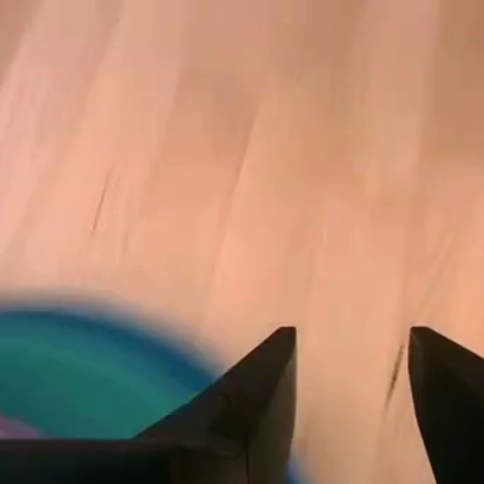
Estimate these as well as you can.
Input: how much to nudge the hand left or right for the teal plate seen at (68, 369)
Output: I'd say 12 cm to the left.
Input: How far is it, along the gripper's heading, from the fingertips to the teal plate?
Output: 9 cm ahead.
